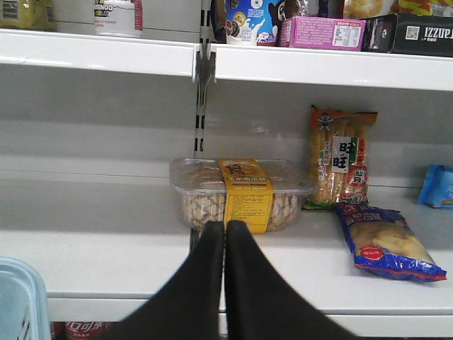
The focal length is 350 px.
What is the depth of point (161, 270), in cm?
47.8
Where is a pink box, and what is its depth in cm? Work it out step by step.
Position in the image: (304, 32)
Endpoints: (281, 30), (362, 35)
Apparent size = √((362 − 281)² + (35 − 30)²) = 81 px
True size ≈ 9.5 cm
Distance from the camera = focal length × true size / apparent size = 350 × 9.5 / 81 = 41.0 cm
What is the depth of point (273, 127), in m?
0.727
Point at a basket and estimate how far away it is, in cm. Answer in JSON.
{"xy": [24, 318], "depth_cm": 33.5}
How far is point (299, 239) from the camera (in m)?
0.576
